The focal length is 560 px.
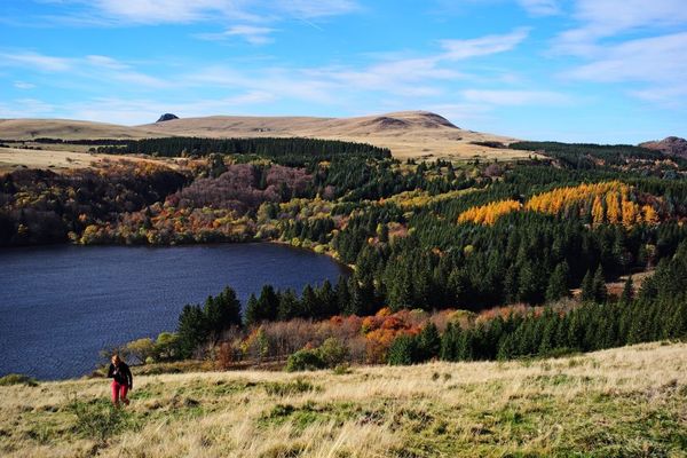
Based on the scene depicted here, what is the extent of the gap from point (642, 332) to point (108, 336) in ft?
223

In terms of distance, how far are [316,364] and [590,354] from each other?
23.7m

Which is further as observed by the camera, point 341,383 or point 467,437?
point 341,383

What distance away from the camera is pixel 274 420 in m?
15.3

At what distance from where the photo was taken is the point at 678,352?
29234mm

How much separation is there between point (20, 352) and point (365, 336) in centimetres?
4539

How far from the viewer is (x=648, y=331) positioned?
181 feet

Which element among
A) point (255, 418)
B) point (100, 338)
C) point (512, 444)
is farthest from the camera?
point (100, 338)

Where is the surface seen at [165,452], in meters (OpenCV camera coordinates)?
(-3.78, 4.75, 11.79)

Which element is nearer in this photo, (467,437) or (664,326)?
(467,437)

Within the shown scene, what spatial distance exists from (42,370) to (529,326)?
5649 centimetres

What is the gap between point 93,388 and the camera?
27.8 meters

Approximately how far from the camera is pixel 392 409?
1554cm

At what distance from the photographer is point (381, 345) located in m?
65.4

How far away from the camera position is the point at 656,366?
920 inches

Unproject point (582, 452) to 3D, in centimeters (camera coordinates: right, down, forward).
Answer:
(490, 460, 1141)

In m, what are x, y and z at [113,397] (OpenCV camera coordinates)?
(-8.30, 6.11, 20.11)

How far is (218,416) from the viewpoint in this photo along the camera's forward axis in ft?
53.0

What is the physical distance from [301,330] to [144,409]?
5392cm

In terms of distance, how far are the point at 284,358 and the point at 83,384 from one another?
1454 inches

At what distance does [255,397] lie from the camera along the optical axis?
19.5 meters

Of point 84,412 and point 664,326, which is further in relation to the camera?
point 664,326

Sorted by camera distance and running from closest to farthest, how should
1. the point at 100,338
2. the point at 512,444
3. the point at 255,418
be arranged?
the point at 512,444 < the point at 255,418 < the point at 100,338
